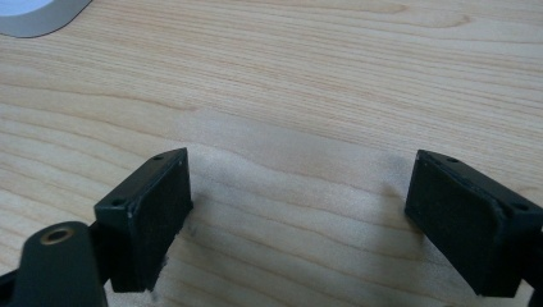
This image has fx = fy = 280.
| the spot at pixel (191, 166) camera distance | 11.0cm |
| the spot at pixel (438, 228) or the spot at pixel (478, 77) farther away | the spot at pixel (478, 77) |
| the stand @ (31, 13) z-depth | 13.5cm |
